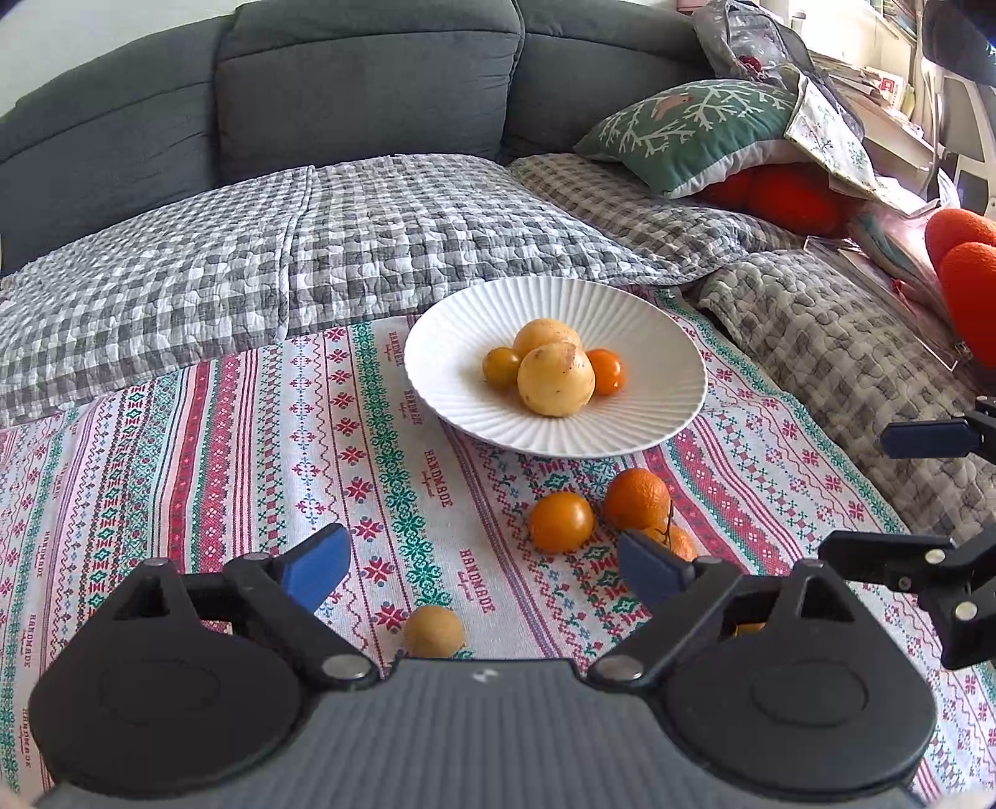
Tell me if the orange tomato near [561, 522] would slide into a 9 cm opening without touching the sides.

Yes

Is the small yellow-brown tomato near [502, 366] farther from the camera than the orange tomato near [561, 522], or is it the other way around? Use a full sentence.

Comparing the orange tomato near [561, 522] and the small yellow-brown tomato near [502, 366], the more distant object is the small yellow-brown tomato.

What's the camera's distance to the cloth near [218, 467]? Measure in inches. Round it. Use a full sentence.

In camera coordinates, the cloth near [218, 467] has a depth of 11 in.

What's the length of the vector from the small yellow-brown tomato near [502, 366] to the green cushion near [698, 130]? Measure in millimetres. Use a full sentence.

The direct distance between the small yellow-brown tomato near [502, 366] and the green cushion near [698, 130] works out to 449 mm.

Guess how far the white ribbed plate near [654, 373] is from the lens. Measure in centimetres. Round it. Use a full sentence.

The estimated depth of the white ribbed plate near [654, 373] from the camera is 33 cm.

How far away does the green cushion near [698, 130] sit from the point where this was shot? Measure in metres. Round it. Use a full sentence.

Looking through the camera, the green cushion near [698, 130] is about 0.46 m away.

